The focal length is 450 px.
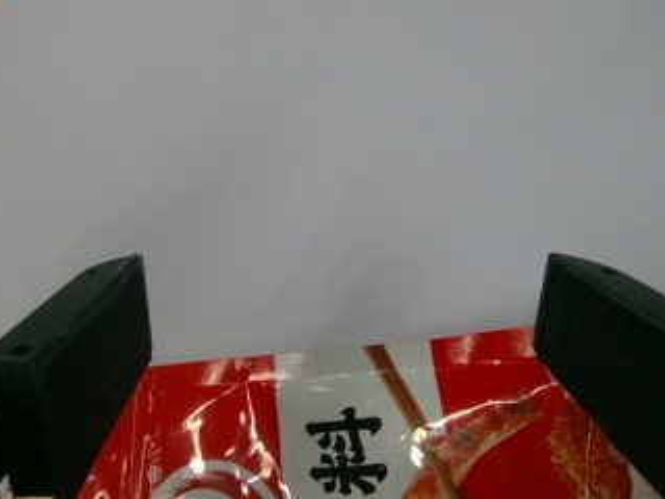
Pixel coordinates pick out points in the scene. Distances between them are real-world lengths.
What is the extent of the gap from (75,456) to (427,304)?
5.38 inches

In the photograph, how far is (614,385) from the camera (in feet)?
0.264

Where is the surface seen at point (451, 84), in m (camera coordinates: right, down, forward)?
(0.056, -0.078, 0.218)

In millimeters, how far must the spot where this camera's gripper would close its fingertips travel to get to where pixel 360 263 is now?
75

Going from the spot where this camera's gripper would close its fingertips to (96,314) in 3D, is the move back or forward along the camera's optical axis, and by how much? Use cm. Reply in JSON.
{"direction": "back", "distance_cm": 4.3}

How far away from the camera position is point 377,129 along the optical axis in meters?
0.212

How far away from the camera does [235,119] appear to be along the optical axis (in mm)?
224

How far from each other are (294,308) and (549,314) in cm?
10.7

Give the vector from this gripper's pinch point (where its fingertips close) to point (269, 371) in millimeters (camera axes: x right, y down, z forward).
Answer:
(-24, 39, 56)

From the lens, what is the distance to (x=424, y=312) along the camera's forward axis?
0.585ft

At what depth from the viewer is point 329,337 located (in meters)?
0.178

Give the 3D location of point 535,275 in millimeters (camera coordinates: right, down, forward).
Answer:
(77, 10, 180)

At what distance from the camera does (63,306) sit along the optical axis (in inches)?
2.79

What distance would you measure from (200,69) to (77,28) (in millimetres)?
97

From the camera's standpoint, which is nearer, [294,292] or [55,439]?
[55,439]

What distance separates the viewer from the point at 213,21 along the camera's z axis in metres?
0.252

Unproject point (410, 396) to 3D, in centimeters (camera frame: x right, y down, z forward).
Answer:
(2.6, 5.0, 15.6)

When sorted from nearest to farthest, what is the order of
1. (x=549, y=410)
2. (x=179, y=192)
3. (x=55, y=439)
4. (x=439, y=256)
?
(x=55, y=439), (x=549, y=410), (x=439, y=256), (x=179, y=192)

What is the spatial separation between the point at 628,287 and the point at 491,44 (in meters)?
0.180

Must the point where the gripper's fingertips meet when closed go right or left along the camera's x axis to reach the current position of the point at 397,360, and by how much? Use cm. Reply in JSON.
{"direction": "right", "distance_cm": 2.3}

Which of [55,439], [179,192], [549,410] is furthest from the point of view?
[179,192]

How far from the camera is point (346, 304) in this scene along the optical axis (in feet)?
0.598

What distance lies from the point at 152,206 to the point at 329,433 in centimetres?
13.1

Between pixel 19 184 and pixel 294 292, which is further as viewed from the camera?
pixel 19 184

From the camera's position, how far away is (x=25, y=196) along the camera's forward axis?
22.0 cm

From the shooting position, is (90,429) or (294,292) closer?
(90,429)

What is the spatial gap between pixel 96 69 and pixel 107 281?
223mm
